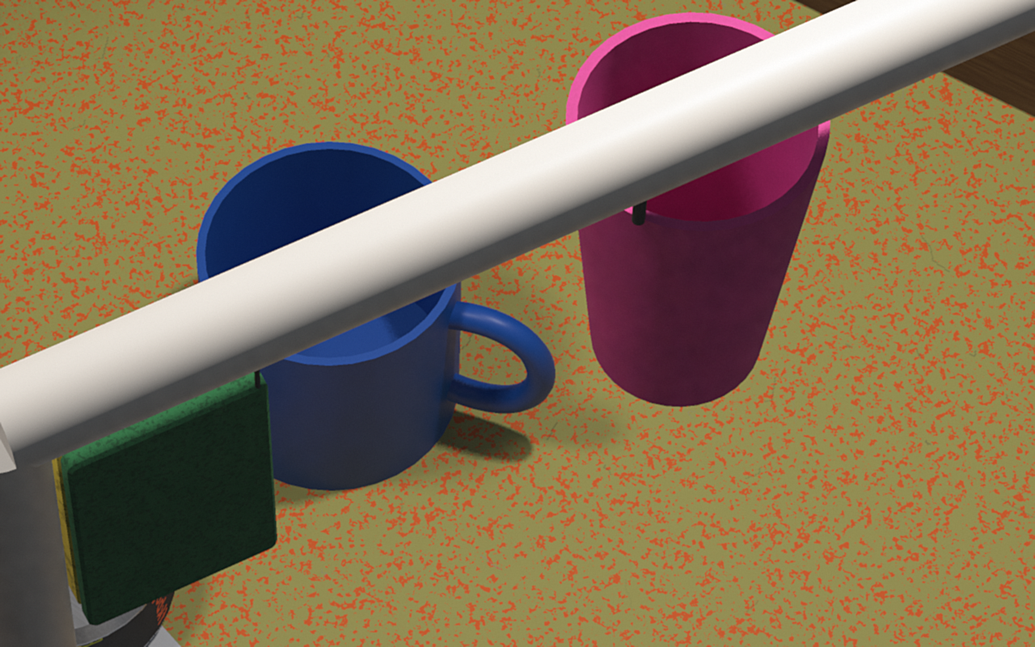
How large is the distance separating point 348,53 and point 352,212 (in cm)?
11.0

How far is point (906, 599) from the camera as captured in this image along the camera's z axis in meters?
1.52

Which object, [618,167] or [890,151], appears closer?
[618,167]

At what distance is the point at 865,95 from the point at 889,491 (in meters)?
0.43

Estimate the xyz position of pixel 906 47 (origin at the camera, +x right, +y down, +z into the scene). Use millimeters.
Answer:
(99, -70, 1126)

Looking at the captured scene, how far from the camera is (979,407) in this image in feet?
5.13

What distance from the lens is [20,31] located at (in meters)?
1.64

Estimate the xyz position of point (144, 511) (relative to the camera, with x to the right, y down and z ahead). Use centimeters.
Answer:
(-9.6, 4.8, 113.9)

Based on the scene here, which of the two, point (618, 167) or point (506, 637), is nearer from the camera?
point (618, 167)

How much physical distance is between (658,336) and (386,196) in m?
0.34

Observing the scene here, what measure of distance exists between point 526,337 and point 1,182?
0.23 m

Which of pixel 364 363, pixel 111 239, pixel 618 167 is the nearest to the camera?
pixel 618 167

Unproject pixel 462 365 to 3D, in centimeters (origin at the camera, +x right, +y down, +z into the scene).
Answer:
(-2.0, 1.5, 156.7)

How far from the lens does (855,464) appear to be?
154.9 centimetres

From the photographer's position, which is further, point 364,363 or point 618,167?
point 364,363

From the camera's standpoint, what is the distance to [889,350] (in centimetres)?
157.4

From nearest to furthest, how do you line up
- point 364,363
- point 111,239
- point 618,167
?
point 618,167 < point 364,363 < point 111,239

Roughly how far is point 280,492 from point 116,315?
9.4 cm

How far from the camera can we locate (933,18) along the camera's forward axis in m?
1.13

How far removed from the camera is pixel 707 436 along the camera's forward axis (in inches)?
61.19

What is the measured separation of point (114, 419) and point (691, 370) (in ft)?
0.69

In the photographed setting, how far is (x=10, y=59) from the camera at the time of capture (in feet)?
5.35

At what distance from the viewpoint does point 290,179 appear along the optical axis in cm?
152.4
